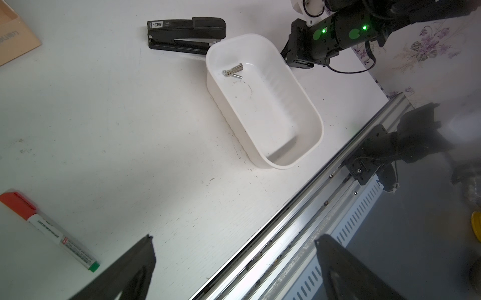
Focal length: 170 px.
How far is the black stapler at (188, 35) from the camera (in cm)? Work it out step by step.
True size: about 14.4 cm
Edge pixels: (147, 34), (225, 36)
Apparent size = sqrt((225 - 147)^2 + (36 - 34)^2) = 78 px
Distance = focal length * true size / apparent size = 170 * 14.4 / 78 = 31.4 cm
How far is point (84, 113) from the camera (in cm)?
26.2
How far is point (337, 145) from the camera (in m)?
0.419
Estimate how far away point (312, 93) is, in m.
0.435
